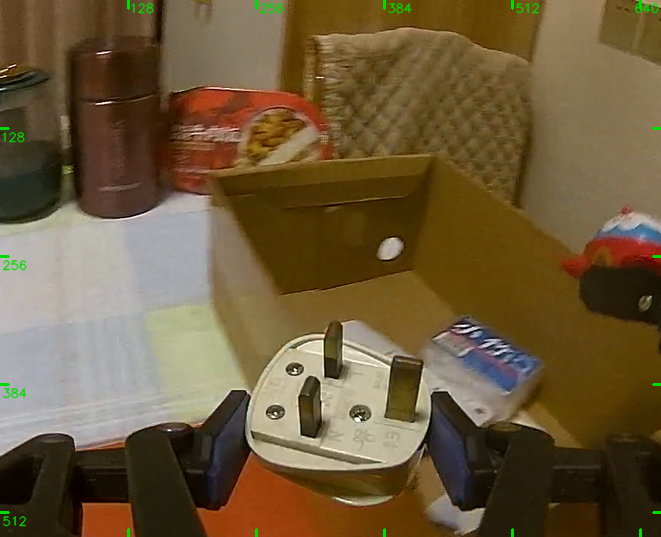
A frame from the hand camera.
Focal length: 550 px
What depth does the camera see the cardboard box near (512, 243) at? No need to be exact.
42 cm.
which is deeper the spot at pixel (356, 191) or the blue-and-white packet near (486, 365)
The spot at pixel (356, 191).
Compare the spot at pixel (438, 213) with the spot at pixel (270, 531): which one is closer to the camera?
The spot at pixel (270, 531).
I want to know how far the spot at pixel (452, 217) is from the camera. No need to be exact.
49 cm.
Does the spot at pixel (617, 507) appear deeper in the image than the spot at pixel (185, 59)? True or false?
False.
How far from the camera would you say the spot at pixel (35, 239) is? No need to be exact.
54 cm.
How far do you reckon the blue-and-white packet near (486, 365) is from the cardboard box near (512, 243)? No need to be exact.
10 cm.
